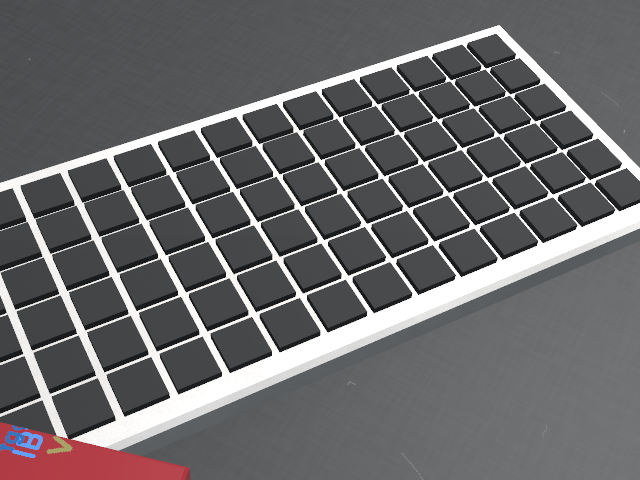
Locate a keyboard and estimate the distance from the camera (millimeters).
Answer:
(294,240), 370 millimeters

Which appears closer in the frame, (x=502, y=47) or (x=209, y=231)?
(x=209, y=231)

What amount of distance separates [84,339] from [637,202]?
0.222 metres

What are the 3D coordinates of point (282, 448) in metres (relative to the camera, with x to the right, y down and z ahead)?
(-0.013, 0.071, 0.333)

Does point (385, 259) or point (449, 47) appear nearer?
point (385, 259)

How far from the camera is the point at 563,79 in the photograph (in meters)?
0.463

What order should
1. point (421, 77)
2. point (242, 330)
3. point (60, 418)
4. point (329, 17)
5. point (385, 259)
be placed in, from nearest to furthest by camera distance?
1. point (60, 418)
2. point (242, 330)
3. point (385, 259)
4. point (421, 77)
5. point (329, 17)

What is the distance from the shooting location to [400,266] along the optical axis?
1.201 feet

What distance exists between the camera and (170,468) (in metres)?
0.223

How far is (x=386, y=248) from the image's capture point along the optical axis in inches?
14.64

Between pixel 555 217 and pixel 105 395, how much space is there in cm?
18.4

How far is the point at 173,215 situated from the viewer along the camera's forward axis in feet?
1.228

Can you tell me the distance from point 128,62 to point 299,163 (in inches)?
4.40

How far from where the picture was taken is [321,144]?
0.403 meters

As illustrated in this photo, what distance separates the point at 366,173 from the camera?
394 mm

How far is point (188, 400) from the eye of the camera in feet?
1.073

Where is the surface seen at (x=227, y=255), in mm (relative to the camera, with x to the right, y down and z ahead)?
(-34, 6, 363)

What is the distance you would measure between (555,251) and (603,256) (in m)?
0.028
